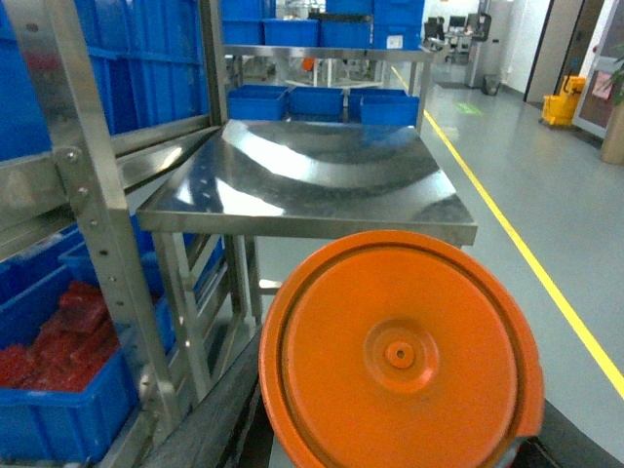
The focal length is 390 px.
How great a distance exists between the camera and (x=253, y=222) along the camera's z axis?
0.63 m

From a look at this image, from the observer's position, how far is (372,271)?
67mm

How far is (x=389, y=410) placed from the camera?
65 millimetres

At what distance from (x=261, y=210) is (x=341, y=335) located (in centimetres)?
59.2

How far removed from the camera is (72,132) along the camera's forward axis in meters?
0.47

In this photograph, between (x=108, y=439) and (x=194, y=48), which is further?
(x=194, y=48)

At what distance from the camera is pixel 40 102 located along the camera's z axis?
45.8cm

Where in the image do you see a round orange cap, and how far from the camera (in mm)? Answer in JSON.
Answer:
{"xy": [400, 351], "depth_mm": 67}

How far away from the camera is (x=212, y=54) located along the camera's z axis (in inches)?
39.78

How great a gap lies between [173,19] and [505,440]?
107.7 centimetres

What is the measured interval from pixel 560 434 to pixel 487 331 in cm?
1.9

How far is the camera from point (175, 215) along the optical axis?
0.62 metres

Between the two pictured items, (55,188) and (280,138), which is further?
(280,138)

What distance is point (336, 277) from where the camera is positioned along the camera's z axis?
0.07 metres

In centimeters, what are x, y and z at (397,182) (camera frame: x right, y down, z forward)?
(15.3, -11.9, 76.8)

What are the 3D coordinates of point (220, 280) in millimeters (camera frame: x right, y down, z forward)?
(-335, 127, 1339)

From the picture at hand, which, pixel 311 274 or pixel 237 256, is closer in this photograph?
pixel 311 274

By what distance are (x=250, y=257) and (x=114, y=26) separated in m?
0.77
